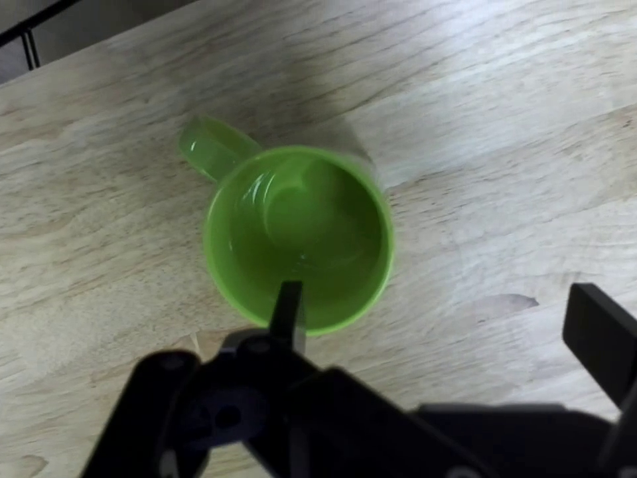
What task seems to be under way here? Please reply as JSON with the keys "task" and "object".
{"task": "apparently reaching to grasp or handle a mug", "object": "green mug"}

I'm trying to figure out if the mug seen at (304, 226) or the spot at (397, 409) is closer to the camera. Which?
The spot at (397, 409)

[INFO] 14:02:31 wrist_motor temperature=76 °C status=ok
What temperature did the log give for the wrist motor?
76 °C

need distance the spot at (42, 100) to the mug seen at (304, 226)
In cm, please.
18.0 cm

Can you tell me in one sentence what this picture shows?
A black gripper is positioned over an empty green mug on a light wooden surface.

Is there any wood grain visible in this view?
Yes, wood grain is visible on the surface.

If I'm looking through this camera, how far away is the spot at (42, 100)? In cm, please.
31.2 cm

